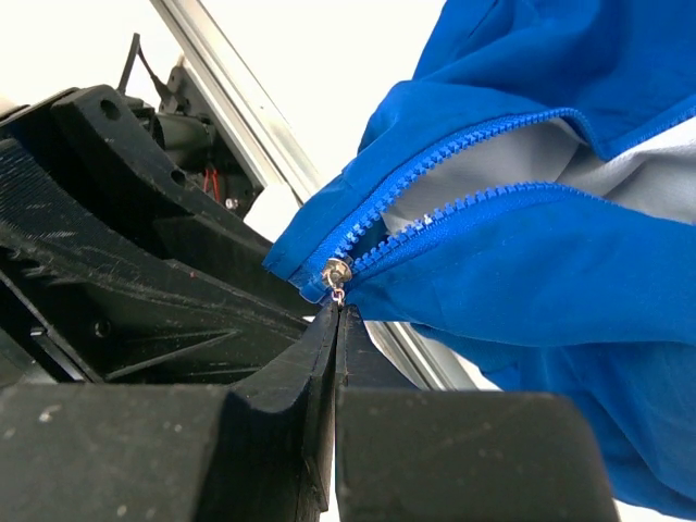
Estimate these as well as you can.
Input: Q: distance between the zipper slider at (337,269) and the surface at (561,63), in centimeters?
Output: 15.3
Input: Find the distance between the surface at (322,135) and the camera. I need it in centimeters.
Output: 36.3
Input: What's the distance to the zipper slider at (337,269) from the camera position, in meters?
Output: 0.138
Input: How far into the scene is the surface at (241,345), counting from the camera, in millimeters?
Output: 147
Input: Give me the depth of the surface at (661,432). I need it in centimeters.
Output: 16.7
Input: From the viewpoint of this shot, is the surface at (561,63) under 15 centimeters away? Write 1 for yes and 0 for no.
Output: 0
